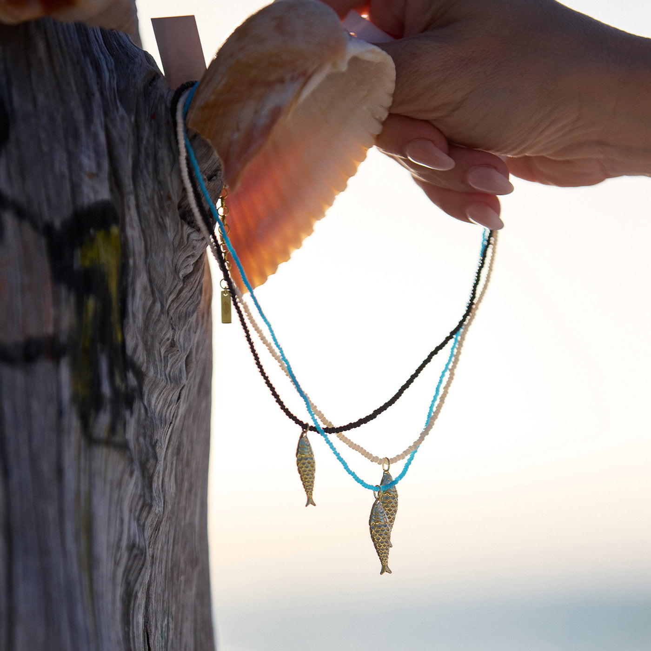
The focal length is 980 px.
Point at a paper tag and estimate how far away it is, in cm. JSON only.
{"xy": [179, 49], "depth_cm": 29.2}
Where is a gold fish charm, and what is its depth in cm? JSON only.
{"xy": [380, 532], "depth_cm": 33.0}
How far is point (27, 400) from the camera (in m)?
0.227
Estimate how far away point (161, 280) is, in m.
0.266
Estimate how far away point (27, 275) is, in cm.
22.8
